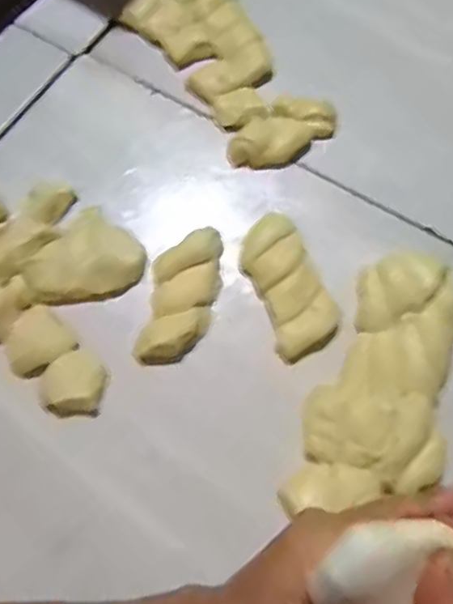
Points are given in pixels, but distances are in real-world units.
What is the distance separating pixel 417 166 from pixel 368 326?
382mm

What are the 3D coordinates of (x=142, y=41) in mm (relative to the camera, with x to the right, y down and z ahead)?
(-86, -263, 537)

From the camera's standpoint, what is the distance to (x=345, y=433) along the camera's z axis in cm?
42.1

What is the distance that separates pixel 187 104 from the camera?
1.704 feet

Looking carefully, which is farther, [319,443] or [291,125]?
[291,125]

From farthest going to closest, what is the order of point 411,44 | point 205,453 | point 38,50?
point 411,44
point 38,50
point 205,453

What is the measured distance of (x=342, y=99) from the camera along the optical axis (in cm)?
67.5

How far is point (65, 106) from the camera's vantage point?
51.6 cm

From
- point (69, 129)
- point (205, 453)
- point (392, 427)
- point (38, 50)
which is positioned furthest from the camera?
point (38, 50)

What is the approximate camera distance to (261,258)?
45.4 cm

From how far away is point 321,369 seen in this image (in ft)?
1.468

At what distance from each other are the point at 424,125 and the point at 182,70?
36.1 cm

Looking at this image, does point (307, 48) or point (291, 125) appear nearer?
point (291, 125)

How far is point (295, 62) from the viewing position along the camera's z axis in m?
0.628

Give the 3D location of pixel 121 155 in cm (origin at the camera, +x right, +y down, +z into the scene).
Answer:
(-9.9, -13.9, 51.8)

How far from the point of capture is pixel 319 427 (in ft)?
1.409

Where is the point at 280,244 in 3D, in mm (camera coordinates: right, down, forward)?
(45, -49, 461)

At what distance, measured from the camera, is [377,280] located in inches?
18.01

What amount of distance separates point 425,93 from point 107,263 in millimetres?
492

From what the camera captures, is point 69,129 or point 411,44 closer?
point 69,129

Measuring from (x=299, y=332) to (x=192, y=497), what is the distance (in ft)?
0.482

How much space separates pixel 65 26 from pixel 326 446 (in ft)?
1.618

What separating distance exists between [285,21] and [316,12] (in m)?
0.041
